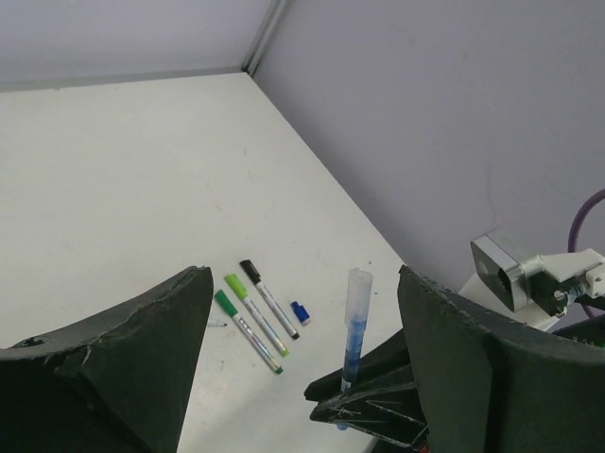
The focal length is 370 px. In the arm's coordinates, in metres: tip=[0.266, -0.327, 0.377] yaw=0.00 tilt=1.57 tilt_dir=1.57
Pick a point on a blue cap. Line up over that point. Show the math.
Blue cap: pixel (301, 313)
Where the gripper would land: (137, 431)
Offset right in the picture ≈ 0.185 m
Offset up in the picture ≈ 0.178 m
Picture right, in the arm's axes = (cos(yaw), sin(yaw)) = (cos(0.00), sin(0.00)) = (1.000, 0.000)
Picture up, in the arm's axes = (-sin(yaw), cos(yaw)) = (0.000, 1.000)
Move = offset right · picture right + offset up · picture up = 0.185 · (1.000, 0.000) + 0.178 · (0.000, 1.000) = (0.185, 0.178) m
New position = tip + move = (0.266, -0.327) + (0.185, 0.178) = (0.451, -0.149) m
Distance to move = √(0.185² + 0.178²) = 0.257 m
Already lined up (within 0.02 m)? 0.257 ≥ 0.02, so no
